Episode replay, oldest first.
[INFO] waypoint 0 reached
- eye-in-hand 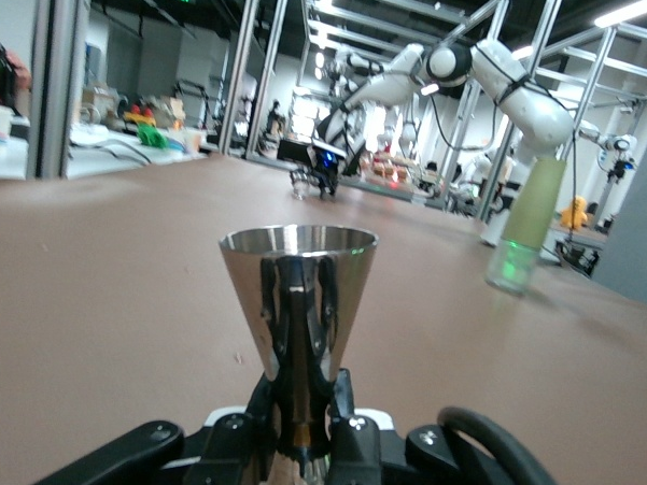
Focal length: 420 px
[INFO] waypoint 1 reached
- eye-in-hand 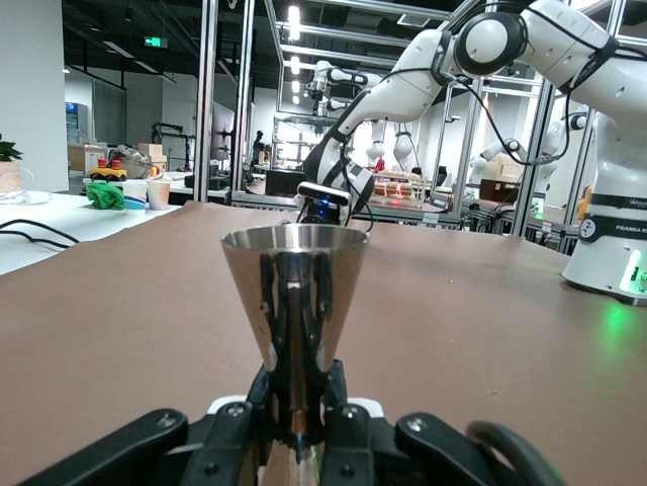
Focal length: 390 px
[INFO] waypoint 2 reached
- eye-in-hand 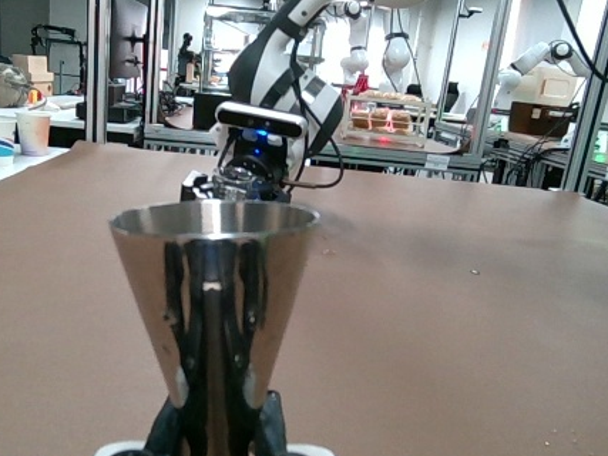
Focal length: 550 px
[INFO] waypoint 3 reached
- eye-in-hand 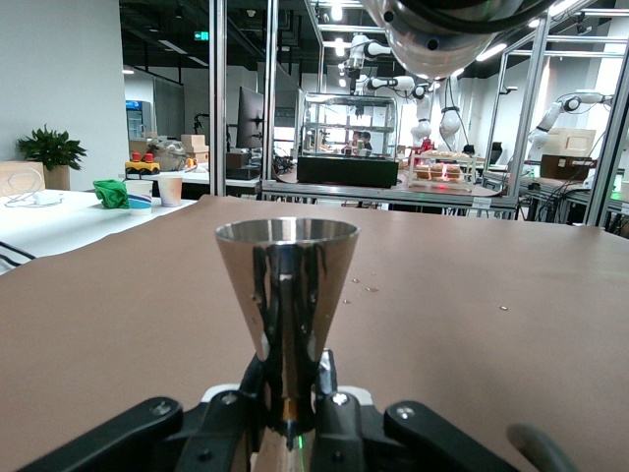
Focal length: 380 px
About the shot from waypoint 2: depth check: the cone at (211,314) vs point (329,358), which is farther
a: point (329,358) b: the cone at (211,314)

a

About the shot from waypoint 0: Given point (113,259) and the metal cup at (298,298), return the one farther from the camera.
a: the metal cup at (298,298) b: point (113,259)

b

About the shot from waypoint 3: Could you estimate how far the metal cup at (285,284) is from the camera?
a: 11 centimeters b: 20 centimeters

a

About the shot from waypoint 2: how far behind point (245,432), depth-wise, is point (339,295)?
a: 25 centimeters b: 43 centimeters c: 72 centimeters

b

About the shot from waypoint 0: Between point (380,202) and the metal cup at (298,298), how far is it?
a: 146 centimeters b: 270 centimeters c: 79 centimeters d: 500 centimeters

a

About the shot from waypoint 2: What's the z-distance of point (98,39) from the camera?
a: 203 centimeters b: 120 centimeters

b

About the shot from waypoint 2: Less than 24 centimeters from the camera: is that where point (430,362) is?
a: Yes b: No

b

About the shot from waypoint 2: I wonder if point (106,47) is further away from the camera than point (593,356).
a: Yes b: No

a

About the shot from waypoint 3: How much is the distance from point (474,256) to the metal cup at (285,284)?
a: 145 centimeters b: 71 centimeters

b

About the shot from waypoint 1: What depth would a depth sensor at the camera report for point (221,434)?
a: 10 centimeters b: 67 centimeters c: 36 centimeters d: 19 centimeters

a

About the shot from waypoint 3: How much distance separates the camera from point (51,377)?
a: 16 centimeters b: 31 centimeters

b

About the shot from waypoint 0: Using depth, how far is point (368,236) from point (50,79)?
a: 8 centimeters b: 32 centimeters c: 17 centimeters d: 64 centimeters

d

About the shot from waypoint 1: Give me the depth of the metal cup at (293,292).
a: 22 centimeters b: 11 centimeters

b

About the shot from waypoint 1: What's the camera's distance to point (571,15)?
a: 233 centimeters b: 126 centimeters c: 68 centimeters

c

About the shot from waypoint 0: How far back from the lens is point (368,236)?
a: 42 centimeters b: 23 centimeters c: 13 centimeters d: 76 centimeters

c

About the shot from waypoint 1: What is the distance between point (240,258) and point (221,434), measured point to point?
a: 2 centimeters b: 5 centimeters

b

